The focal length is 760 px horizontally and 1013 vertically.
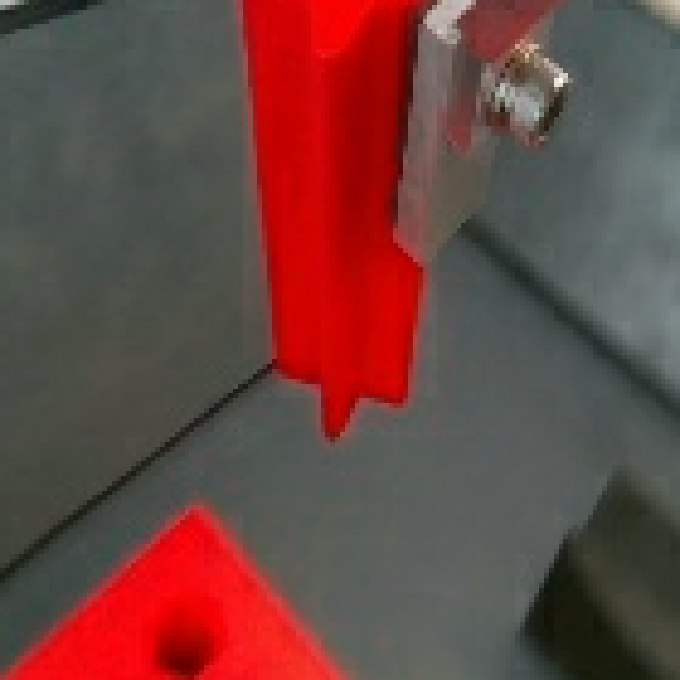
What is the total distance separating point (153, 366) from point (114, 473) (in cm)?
5.5

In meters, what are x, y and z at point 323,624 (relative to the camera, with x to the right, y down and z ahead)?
(-0.010, 0.121, 0.441)

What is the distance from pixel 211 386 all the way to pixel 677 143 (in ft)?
1.333

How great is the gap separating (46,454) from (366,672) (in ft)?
0.665

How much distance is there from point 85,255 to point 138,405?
77mm

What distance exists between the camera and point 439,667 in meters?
0.440

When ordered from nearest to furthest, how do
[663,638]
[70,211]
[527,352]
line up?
[70,211] → [663,638] → [527,352]

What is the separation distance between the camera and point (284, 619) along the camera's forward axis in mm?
379

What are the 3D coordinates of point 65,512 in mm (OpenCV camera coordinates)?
(-158, 74, 435)

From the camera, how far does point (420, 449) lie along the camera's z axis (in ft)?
1.731

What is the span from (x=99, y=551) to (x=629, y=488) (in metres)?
0.330

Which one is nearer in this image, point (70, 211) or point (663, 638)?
point (70, 211)

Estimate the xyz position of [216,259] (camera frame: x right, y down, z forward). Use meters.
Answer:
(-0.083, -0.041, 0.506)

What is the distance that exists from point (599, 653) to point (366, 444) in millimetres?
173

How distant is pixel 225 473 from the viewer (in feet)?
1.589

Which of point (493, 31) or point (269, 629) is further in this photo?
point (269, 629)

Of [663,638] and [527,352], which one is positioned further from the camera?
[527,352]

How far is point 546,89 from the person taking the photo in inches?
4.18

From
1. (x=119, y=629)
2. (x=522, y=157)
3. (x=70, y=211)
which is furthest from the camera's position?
(x=522, y=157)

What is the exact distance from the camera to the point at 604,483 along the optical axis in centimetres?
54.5

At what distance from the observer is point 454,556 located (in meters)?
0.485

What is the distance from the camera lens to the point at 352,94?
4.47 inches

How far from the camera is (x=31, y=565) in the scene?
423 mm
